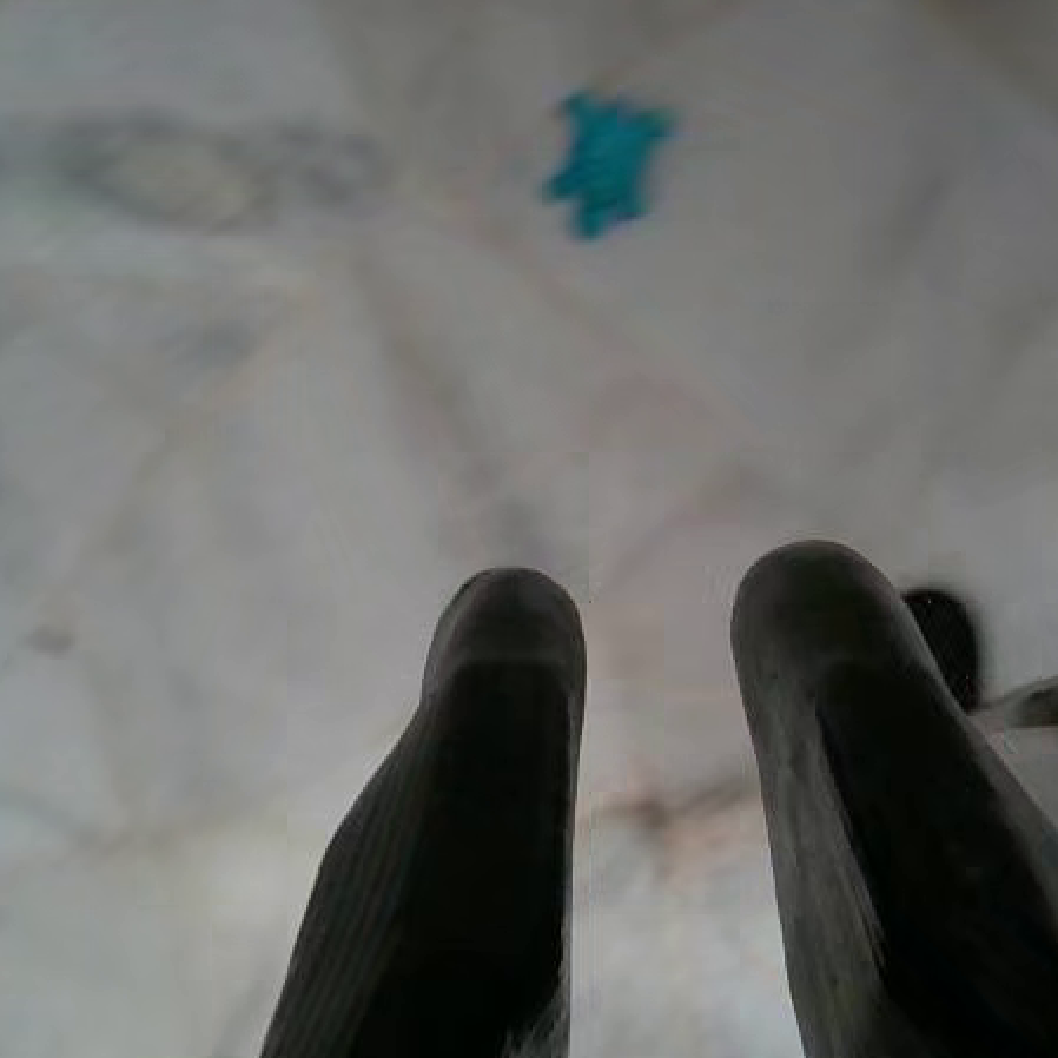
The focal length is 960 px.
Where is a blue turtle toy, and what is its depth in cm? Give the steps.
Position in the image: (618, 135)
Edge pixels: (582, 239), (621, 103)
Size in the image = √((621 - 582)² + (239 - 103)²) = 141 px
Physical size ≈ 9.0 cm
Distance from the camera = focal length × physical size / size in the image = 960 × 9.0 / 141 = 61.3 cm
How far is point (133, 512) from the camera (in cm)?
69.1
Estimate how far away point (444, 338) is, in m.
0.648
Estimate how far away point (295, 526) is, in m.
0.668
